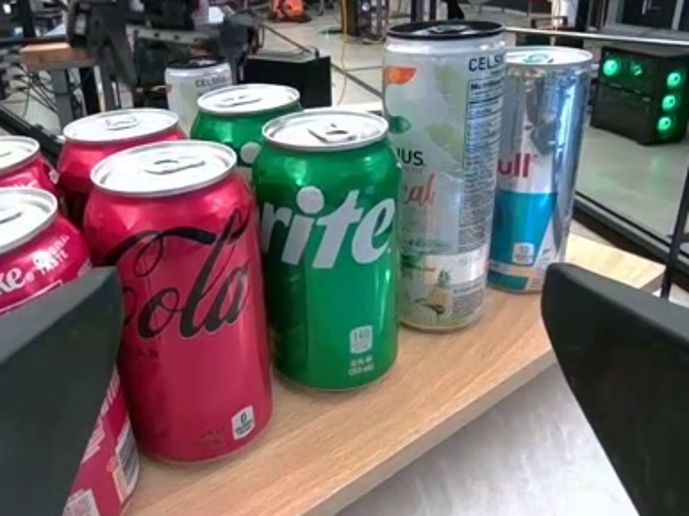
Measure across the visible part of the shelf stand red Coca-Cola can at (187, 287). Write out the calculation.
True size ≈ 13.2 cm
Edges: (154, 145), (227, 454)
Apparent size = sqrt((227 - 154)^2 + (454 - 145)^2) = 318 px
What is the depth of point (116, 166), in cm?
21.9
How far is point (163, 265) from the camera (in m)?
0.20
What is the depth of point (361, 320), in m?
0.26
